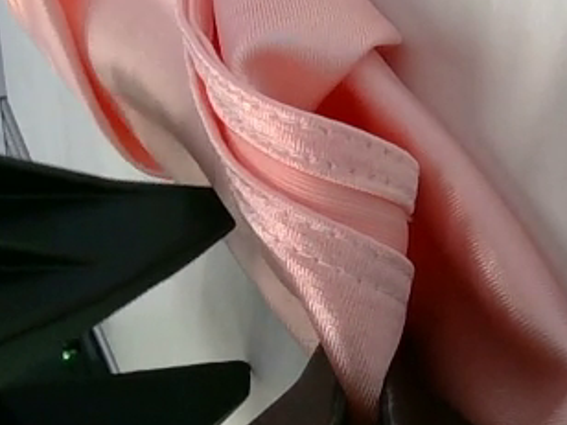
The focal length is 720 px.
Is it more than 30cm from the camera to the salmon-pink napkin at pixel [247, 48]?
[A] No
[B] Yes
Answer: A
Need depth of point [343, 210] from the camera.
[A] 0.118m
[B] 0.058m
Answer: A
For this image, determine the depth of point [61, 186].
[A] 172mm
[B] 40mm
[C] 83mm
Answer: A
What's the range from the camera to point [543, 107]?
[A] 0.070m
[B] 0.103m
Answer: B
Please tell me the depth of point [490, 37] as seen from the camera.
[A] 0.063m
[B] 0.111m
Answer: B
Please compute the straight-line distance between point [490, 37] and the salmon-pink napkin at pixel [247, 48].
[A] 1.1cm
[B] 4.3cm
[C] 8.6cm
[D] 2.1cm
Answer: B
